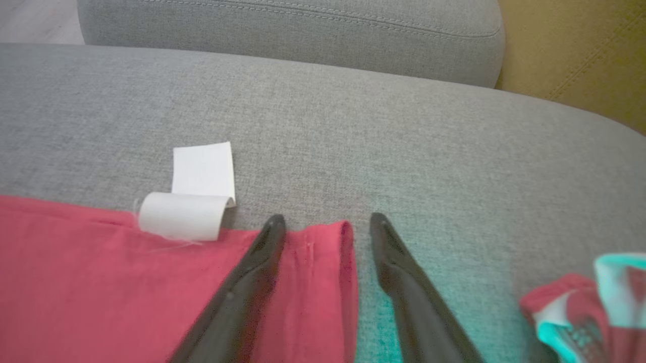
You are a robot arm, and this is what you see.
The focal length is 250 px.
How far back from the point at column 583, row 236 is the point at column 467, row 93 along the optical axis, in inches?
The point at column 467, row 93 is farther by 2.5 inches.
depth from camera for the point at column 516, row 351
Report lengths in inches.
I'd say 3.5 inches.
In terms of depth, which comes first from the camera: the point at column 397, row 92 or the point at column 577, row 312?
The point at column 577, row 312 is nearer the lens.
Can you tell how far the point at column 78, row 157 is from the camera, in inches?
4.3 inches or so.
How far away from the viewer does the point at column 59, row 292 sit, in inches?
Maybe 2.9 inches.
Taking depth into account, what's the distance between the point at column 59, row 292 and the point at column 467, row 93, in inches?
Around 9.7 inches.
